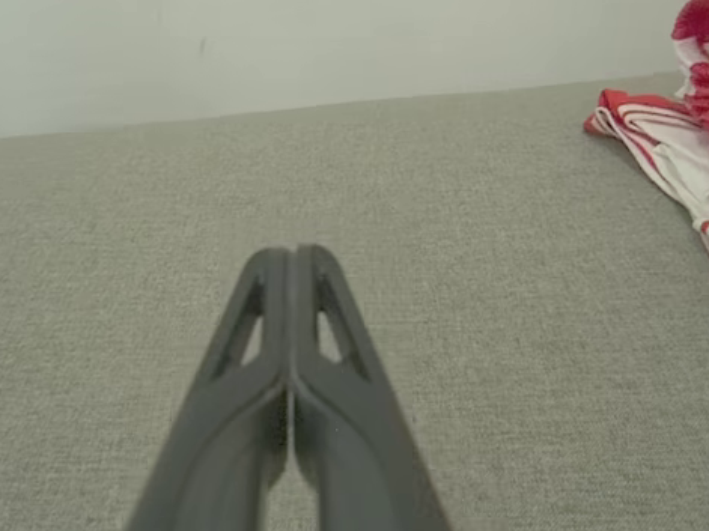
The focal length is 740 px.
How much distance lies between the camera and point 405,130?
0.433 metres

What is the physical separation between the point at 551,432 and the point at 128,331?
6.39 inches

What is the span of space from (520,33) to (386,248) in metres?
0.394

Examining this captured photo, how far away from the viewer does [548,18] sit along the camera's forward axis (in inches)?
24.84

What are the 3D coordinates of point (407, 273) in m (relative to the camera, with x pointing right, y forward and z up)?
(0.021, 0.304, -0.003)

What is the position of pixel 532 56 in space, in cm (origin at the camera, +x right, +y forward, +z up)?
(15.5, 64.8, 18.4)

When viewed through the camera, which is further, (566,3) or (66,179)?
(566,3)

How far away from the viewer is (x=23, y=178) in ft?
1.370

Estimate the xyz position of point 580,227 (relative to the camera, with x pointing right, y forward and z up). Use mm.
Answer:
(97, 323, 17)

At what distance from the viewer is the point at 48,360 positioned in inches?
10.95

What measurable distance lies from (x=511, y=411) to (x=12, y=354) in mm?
190

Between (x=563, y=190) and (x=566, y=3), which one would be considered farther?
(x=566, y=3)

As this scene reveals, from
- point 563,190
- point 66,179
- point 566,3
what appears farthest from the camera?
point 566,3

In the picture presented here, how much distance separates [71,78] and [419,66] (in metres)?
0.320

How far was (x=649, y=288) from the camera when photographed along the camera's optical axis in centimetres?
28.6

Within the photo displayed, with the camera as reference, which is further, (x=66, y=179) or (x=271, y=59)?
(x=271, y=59)

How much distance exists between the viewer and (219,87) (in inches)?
26.25

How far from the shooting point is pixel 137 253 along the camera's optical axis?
332 millimetres

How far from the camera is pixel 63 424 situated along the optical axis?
25.2 centimetres

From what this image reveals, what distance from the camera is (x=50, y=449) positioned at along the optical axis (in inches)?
9.61

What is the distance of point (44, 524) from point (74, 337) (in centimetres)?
8.4

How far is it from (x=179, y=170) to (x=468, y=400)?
0.230m

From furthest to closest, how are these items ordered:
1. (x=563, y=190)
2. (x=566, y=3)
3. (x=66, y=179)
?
(x=566, y=3)
(x=66, y=179)
(x=563, y=190)
